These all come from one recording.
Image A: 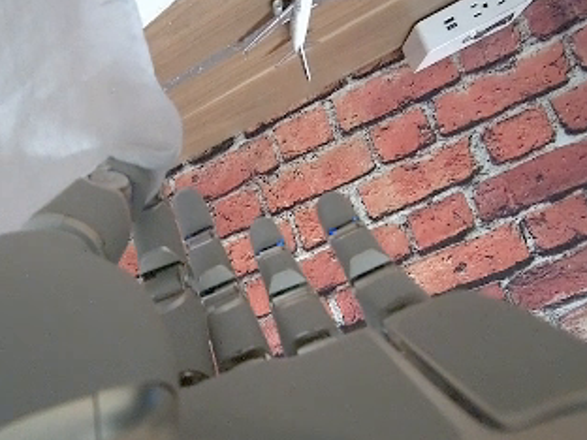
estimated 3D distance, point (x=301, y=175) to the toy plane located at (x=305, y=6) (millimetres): 334
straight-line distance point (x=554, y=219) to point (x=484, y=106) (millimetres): 186
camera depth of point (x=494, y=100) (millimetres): 758
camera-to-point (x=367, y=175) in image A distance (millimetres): 740
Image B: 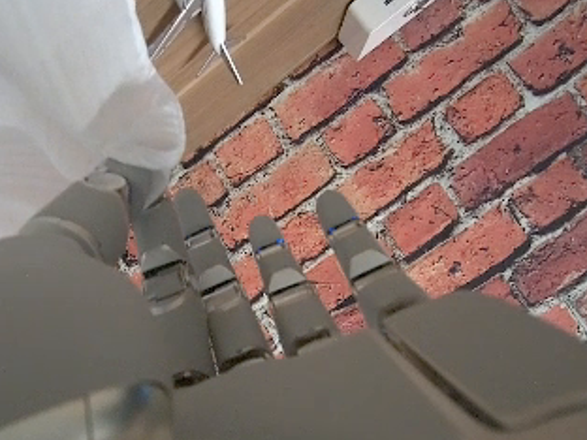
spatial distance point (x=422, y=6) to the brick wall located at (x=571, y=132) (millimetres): 245
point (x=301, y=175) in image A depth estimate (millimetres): 734
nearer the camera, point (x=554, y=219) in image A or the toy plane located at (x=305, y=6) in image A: toy plane located at (x=305, y=6) in image A
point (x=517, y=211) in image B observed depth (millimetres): 647
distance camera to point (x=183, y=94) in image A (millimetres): 497
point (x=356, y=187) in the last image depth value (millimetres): 627
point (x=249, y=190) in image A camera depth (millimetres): 727
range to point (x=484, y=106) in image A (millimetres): 757
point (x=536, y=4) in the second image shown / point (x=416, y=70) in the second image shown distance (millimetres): 165
